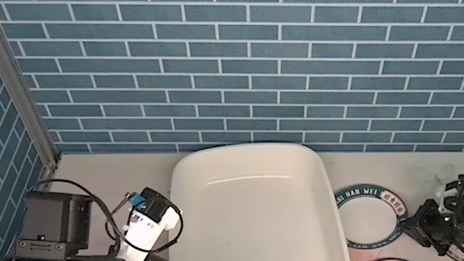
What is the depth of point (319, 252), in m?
1.053
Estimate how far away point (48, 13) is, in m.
0.990
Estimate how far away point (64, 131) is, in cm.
122.8
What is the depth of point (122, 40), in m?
1.035
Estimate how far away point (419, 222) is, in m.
0.961
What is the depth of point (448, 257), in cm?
103.3
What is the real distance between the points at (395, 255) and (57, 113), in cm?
82.7
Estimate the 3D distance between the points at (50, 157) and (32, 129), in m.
0.087
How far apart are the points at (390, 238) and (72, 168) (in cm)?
75.9
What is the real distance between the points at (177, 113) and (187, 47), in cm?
18.3
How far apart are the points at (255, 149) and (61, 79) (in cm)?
44.6
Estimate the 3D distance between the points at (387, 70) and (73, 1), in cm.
64.2
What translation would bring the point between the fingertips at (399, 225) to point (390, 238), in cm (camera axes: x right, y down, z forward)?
-2.4, 2.6, -2.2
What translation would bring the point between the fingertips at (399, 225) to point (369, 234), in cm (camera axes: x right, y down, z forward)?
-5.9, 2.0, 1.1
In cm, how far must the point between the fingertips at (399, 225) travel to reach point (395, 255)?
6.5
